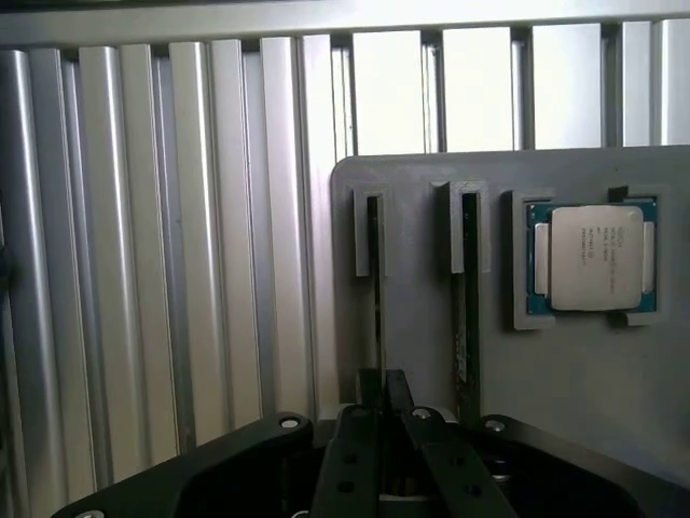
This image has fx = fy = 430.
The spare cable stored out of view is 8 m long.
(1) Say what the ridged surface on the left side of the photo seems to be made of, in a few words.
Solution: Shiny silvery metal
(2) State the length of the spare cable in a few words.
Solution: 8 m
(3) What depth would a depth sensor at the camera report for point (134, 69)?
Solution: About 187 millimeters.
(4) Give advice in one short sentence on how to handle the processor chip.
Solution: Hold it gently by its edges and avoid touching the contacts underneath.
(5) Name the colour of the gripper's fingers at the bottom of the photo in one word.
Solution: Black
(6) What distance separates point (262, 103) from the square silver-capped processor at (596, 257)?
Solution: About 155 millimeters.
